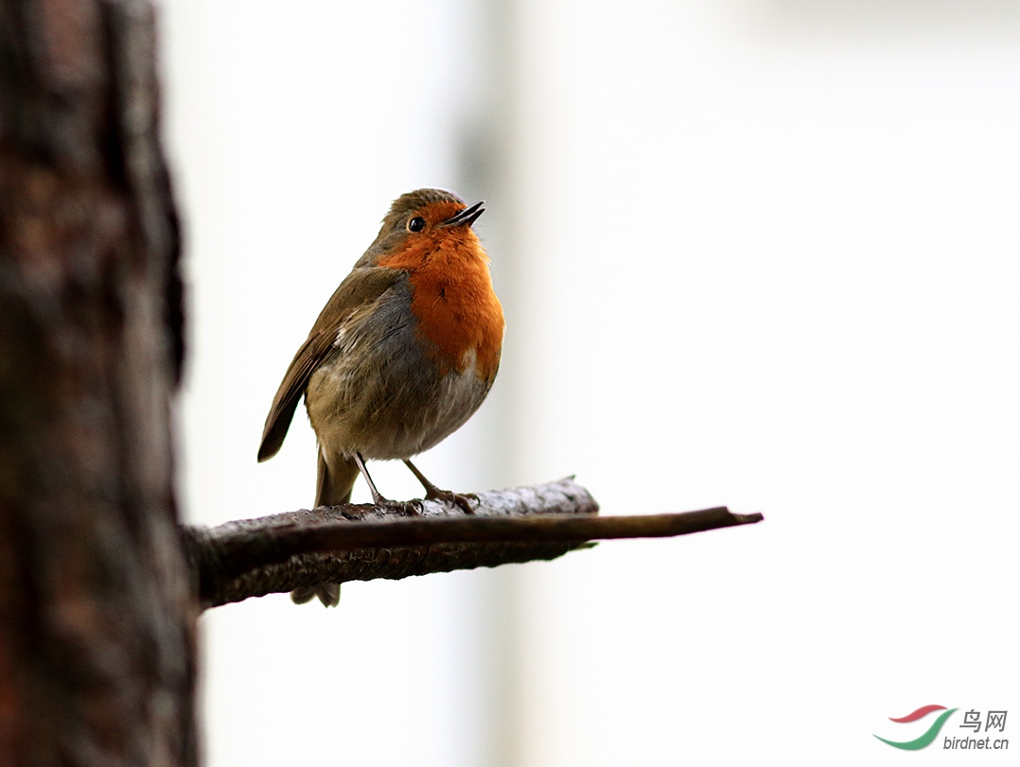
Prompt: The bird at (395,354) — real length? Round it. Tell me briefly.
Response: The estimated length of the bird at (395,354) is 0.13 m.

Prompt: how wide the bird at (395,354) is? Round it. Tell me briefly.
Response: The bird at (395,354) has a width of 0.06 m.

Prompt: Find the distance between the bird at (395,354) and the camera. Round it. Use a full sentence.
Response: The image puts the bird at (395,354) at a depth of 0.45 m.

